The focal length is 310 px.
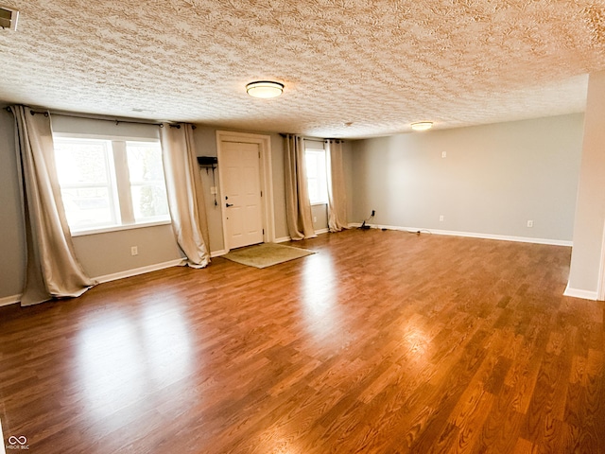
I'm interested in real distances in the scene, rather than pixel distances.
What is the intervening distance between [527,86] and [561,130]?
2790 mm

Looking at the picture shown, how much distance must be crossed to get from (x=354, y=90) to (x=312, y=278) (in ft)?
7.60

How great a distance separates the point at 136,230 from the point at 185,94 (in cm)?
230

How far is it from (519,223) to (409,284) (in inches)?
138

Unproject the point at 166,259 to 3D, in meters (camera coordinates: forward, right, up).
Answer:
(4.85, -2.13, -0.51)

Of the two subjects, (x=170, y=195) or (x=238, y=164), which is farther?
(x=238, y=164)

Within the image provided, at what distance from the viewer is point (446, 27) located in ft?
6.18

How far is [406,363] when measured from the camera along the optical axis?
2189 mm

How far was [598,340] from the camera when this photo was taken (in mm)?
2391

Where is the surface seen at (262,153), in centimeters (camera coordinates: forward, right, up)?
(611, -79, 145)

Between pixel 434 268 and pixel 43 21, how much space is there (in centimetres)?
456

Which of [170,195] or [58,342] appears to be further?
[170,195]

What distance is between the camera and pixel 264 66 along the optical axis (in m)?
2.44

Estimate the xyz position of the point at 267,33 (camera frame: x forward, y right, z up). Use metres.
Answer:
(1.89, -0.22, 1.18)

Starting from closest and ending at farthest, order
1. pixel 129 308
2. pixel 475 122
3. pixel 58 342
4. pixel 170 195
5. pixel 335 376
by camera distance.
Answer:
pixel 335 376 < pixel 58 342 < pixel 129 308 < pixel 170 195 < pixel 475 122

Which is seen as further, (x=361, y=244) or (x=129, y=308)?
(x=361, y=244)

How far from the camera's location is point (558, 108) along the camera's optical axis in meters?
4.50

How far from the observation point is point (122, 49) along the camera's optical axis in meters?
2.07

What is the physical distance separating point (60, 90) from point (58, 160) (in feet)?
4.27

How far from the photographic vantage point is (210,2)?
1537 mm

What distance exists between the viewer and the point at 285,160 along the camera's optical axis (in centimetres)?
640

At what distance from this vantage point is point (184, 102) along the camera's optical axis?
11.5ft

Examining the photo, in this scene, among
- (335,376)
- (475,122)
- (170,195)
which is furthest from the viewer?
(475,122)
